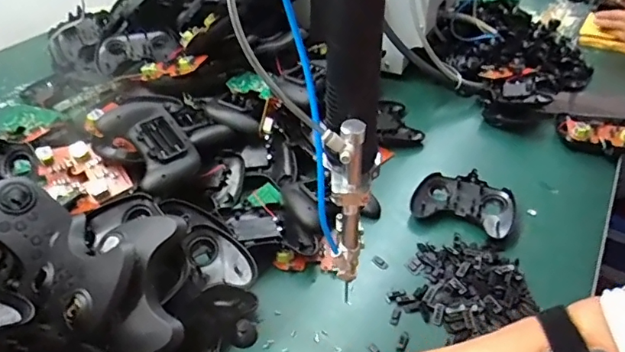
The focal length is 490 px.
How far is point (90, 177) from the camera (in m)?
0.59
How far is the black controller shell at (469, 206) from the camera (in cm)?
62.2
